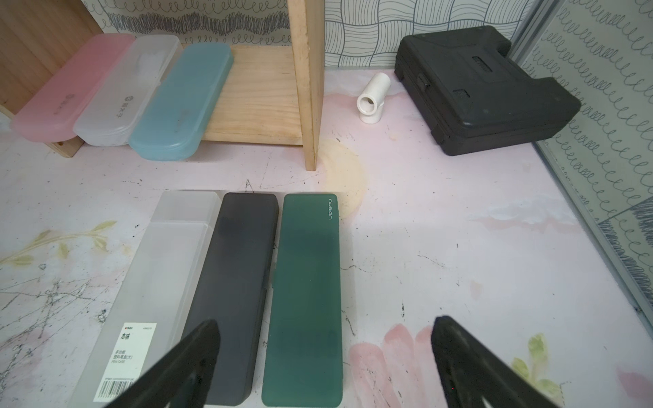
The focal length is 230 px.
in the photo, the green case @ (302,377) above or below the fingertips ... below
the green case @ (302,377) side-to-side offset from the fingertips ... 0.7 inches left
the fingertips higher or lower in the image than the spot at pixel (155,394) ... higher
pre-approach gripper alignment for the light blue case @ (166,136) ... 7.2 inches left / 1.2 inches up
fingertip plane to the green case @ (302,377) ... 1.9 inches
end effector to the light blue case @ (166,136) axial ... 8.0 inches
